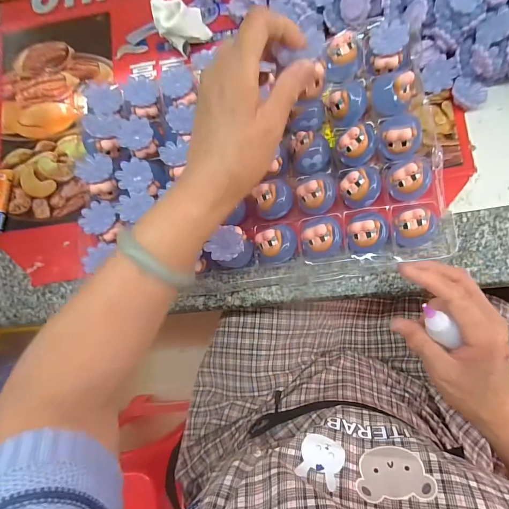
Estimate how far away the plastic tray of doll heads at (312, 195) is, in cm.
34.1
